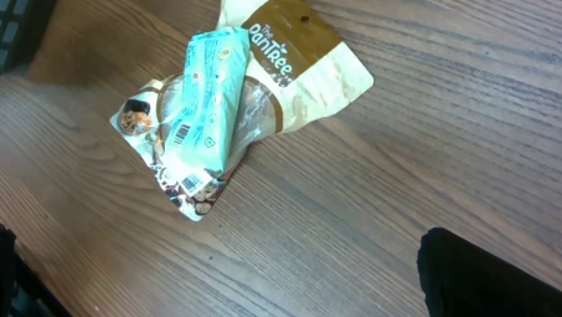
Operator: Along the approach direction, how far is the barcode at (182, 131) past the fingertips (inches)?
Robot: 10
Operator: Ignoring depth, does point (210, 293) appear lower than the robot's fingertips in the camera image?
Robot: yes
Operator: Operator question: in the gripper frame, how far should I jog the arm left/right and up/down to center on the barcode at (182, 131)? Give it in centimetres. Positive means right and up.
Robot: -4, -11
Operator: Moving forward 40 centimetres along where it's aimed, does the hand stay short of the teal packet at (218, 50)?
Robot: no
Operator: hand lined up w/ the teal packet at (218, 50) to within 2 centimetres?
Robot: no
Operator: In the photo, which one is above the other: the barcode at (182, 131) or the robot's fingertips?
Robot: the barcode at (182, 131)
